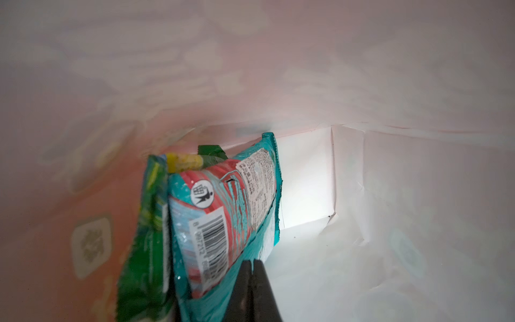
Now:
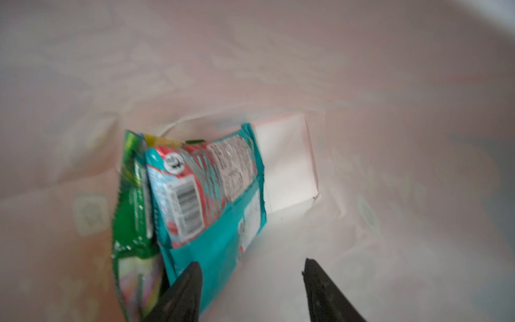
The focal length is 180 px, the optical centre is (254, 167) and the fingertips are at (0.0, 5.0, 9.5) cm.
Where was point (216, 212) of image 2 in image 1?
[241, 246]
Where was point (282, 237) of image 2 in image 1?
[295, 259]
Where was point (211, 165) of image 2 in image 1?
[241, 191]
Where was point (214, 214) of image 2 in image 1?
[239, 249]
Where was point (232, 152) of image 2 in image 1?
[259, 171]
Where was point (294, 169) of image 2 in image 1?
[313, 184]
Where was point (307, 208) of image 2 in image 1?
[322, 227]
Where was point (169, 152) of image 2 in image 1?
[198, 179]
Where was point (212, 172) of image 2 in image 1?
[241, 200]
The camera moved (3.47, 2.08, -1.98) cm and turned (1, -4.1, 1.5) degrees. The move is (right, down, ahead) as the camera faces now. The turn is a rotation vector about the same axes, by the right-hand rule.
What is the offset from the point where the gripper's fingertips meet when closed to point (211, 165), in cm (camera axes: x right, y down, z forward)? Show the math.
Same point in image 1: (241, 191)
Lens distortion: small
Without the rotation = (241, 191) rotated by (-1, 4.1, -1.5) degrees = (255, 194)
Disparity in x = 255 − 211 = 44 px
Pixels from centre = 255 − 254 = 1 px
Depth = (focal length × move right − pixels from centre × move ahead) ÷ disparity = (180 × 3.47 − 1 × (-1.98)) ÷ 44 = (624.6 − (-1.98)) ÷ 44 = 626.58 ÷ 44 = 14.2 cm
Right of the camera = (x − centre x) × depth ÷ focal length = (211 − 254) × 14.2 ÷ 180 = -3.4 cm
Down from the camera = (y − centre y) × depth ÷ focal length = (165 − 167) × 14.2 ÷ 180 = -0.2 cm
From the fingertips = (right, down, depth) − fingertips = (-3.4, -0.2, 14.2) − (0.0, 5.0, 9.5) = (-3.4, -5.2, 4.7) cm
If I closed now, would that point be between the fingertips? no
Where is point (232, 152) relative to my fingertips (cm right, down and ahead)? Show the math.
Same point in image 1: (259, 171)
Lens distortion: small
Without the rotation = (259, 171) rotated by (-1, 4.1, -1.5) degrees = (272, 174)
Disparity in x = 272 − 232 = 40 px
Pixels from centre = 272 − 254 = 18 px
Depth = (focal length × move right − pixels from centre × move ahead) ÷ disparity = (180 × 3.47 − 18 × (-1.98)) ÷ 40 = (624.6 − (-35.64)) ÷ 40 = 660.24 ÷ 40 = 16.5 cm
Right of the camera = (x − centre x) × depth ÷ focal length = (232 − 254) × 16.5 ÷ 180 = -2.0 cm
Down from the camera = (y − centre y) × depth ÷ focal length = (152 − 167) × 16.5 ÷ 180 = -1.4 cm
From the fingertips = (right, down, depth) − fingertips = (-2.0, -1.4, 16.5) − (0.0, 5.0, 9.5) = (-2.0, -6.4, 7.0) cm
If I closed now, would that point be between the fingertips? no
